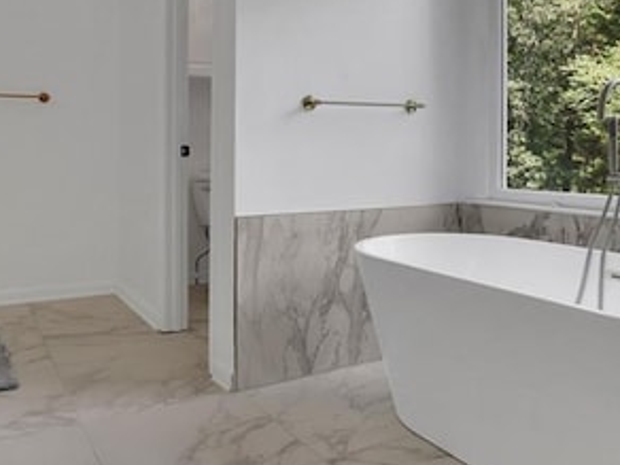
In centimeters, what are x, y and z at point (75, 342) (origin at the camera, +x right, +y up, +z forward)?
(-105, -48, 283)

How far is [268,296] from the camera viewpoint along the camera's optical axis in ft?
7.76

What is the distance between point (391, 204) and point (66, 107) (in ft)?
6.51

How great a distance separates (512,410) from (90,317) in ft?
7.38

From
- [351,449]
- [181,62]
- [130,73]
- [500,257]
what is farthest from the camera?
[130,73]

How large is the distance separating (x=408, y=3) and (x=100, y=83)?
1.88m

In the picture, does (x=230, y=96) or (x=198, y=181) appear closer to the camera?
(x=230, y=96)

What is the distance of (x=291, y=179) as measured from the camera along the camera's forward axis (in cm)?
238

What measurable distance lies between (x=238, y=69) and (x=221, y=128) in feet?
0.78

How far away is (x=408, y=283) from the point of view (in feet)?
6.08

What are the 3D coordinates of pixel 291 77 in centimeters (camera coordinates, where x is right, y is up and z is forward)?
(-7, 59, 232)

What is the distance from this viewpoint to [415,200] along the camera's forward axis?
2755mm

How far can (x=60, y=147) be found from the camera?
348 centimetres

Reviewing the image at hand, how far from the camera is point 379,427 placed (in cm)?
207

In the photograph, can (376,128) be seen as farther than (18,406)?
Yes

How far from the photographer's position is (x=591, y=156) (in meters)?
2.49

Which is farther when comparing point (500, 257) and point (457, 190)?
point (457, 190)

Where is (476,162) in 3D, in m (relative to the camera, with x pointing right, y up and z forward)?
(0.75, 0.33, 2.87)

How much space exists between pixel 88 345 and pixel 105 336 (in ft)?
0.43

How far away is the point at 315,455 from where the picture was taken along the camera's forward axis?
1.88 meters

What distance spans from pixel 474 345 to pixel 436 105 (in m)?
1.35

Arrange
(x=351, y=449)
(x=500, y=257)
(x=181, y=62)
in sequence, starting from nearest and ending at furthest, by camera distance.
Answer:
(x=351, y=449) → (x=500, y=257) → (x=181, y=62)

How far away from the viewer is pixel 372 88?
8.34ft
